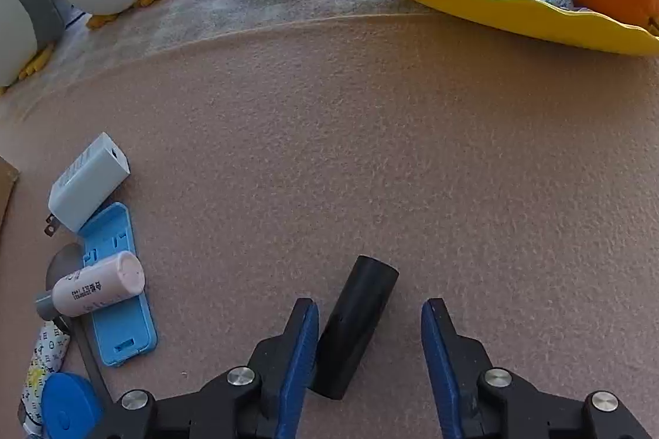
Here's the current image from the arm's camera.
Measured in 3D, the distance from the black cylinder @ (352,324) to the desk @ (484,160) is 90 millimetres.
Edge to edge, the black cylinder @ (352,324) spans 17 millimetres.
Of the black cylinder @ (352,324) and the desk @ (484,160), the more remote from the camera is the desk.
